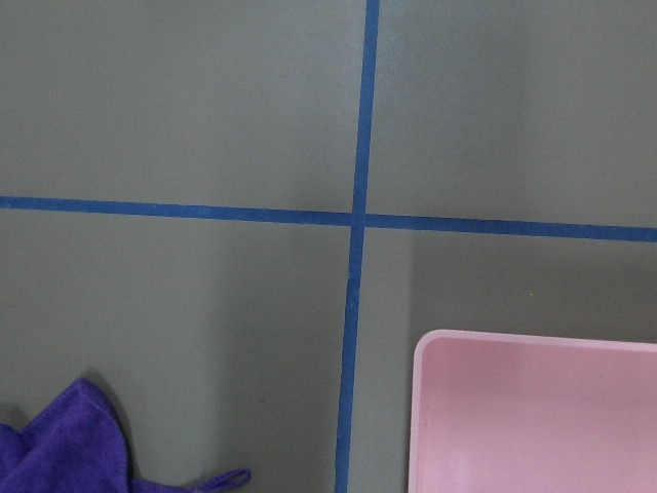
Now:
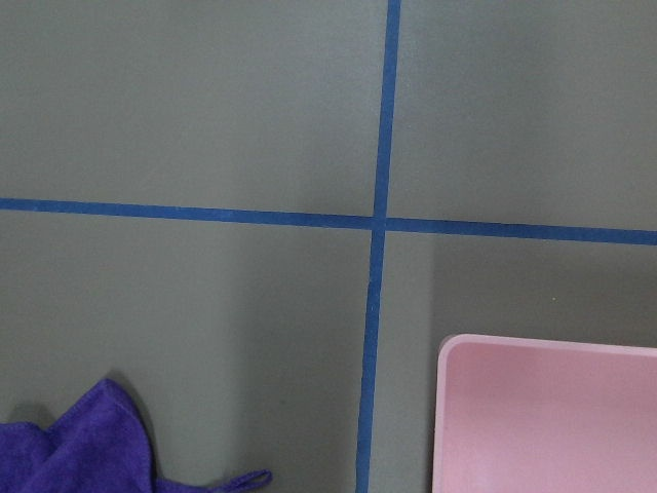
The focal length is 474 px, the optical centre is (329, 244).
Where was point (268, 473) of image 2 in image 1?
[246, 473]
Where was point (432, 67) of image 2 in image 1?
[411, 63]
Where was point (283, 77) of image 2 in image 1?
[262, 72]
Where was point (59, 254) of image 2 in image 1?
[32, 251]
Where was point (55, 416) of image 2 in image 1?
[30, 417]
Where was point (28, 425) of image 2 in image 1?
[1, 427]
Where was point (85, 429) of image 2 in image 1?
[60, 430]
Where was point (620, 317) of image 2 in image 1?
[596, 313]
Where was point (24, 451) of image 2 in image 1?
out of view
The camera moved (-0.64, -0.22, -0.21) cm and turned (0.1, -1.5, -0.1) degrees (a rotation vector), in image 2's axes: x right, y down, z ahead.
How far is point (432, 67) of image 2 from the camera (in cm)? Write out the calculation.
In image 1: (411, 63)
Lens distortion: small
Without the rotation = (411, 63) rotated by (-0.1, 1.5, 0.1) degrees = (424, 63)
Parallax in x = 424 - 432 = -8 px, too small to triangulate
Depth ≈ 36.4 cm
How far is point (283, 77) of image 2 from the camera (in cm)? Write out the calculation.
In image 1: (262, 72)
Lens distortion: small
Without the rotation = (262, 72) rotated by (-0.1, 1.5, 0.1) degrees = (275, 73)
Parallax in x = 275 - 283 = -8 px, too small to triangulate
Depth ≈ 38.0 cm
